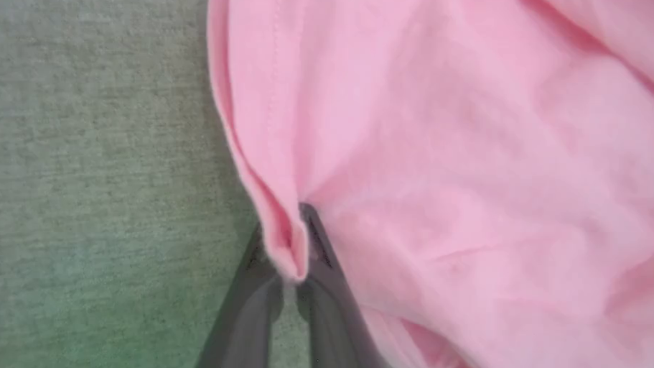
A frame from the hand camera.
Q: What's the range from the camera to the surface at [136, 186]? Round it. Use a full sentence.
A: The estimated depth of the surface at [136, 186] from the camera is 8 cm.
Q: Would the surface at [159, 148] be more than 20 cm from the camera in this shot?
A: No
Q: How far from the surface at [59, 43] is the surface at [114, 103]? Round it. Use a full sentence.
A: The real-world distance between the surface at [114, 103] and the surface at [59, 43] is approximately 2 cm.
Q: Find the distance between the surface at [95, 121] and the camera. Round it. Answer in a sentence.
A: The distance between the camera and the surface at [95, 121] comes out to 8 cm.
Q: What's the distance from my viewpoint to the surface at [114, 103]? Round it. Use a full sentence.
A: Seen from the camera, the surface at [114, 103] lies at a depth of 8 cm.
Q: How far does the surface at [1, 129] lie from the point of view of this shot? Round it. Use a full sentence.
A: The surface at [1, 129] appears at a camera distance of 7 cm.
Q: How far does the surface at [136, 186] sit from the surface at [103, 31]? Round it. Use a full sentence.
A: The vector from the surface at [103, 31] to the surface at [136, 186] has a length of 4 cm.
